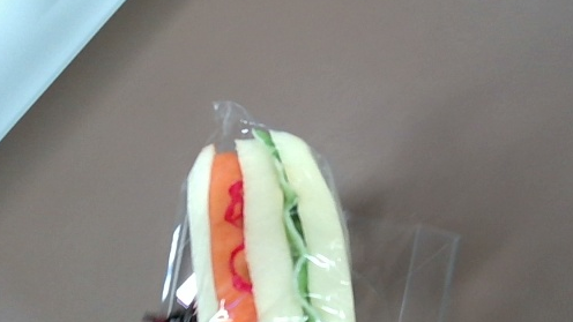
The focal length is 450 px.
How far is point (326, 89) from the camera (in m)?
0.455
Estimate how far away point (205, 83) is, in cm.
46.5
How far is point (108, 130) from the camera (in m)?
0.472
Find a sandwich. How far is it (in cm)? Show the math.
Location: (268, 237)
Endpoints: (196, 306), (352, 297)
Span in the image = sqrt((352 - 196)^2 + (306 - 297)^2) = 156 px
Actual span: about 4.3 cm
Distance = focal length * actual span / span in the image = 450 * 4.3 / 156 = 12.4 cm
